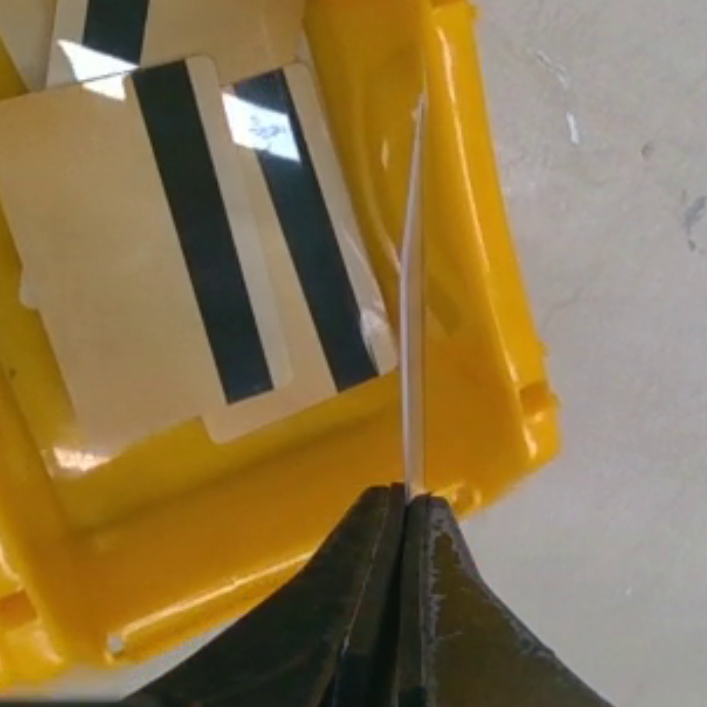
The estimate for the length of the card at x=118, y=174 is 8.3 centimetres.
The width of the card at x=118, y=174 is 5.4 centimetres.
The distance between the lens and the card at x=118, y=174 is 23.1 centimetres.
